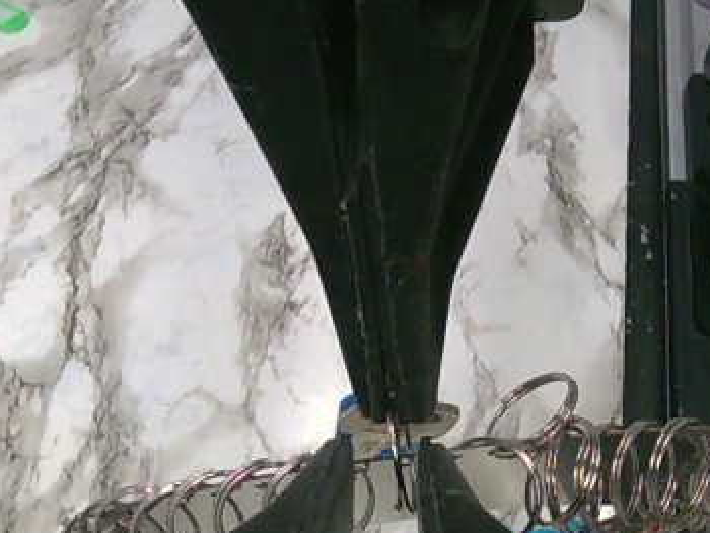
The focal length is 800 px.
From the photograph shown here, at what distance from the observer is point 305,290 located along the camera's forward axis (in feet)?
1.512

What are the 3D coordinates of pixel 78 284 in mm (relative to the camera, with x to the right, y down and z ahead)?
(-158, 12, 470)

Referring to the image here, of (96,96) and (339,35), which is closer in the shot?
(339,35)

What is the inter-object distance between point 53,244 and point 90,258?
0.083 ft

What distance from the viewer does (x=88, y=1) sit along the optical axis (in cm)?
60.7

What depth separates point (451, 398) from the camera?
0.419 m

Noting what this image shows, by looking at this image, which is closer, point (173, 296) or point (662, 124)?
point (173, 296)

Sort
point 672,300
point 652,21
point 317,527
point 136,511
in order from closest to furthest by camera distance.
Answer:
point 317,527 < point 136,511 < point 672,300 < point 652,21

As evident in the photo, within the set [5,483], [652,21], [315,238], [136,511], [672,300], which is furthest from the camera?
[652,21]

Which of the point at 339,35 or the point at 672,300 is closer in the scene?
the point at 339,35

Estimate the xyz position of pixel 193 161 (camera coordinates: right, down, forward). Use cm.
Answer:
(-10.0, -6.4, 51.9)

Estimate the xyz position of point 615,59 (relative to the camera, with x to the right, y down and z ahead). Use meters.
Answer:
(0.180, -0.142, 0.555)

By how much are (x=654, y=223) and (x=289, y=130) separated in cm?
41.0

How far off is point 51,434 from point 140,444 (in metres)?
0.048

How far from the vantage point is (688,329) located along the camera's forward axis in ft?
1.423

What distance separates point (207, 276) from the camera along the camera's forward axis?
1.540ft

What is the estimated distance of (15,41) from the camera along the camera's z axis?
0.586m

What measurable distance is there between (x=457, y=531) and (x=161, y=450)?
1.116 ft

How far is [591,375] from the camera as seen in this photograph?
0.421m

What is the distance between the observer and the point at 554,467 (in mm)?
151

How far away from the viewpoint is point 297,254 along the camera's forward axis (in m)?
0.475

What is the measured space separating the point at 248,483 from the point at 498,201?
35.7 centimetres

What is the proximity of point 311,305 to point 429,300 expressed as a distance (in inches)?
12.87
